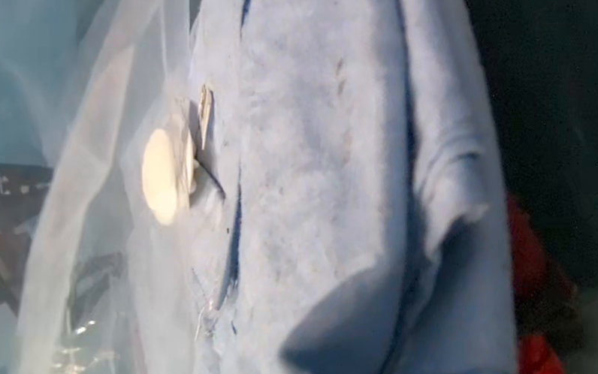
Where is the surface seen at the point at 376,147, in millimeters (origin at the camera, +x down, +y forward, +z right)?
(-6, 89, 14)

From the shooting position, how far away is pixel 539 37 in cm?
14.0

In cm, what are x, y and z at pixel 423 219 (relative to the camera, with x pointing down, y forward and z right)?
(0.5, 8.4, 2.1)

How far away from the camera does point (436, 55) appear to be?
9.0 cm

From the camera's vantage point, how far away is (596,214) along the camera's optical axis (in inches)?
5.03

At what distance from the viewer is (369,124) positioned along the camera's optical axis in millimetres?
92

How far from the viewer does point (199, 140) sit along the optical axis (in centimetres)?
18.1

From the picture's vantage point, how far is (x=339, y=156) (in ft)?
0.311

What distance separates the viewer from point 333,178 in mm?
94

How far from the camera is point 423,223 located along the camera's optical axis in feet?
0.274

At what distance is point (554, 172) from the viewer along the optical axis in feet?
0.449

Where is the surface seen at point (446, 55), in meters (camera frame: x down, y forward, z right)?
(-0.022, 0.090, 0.026)
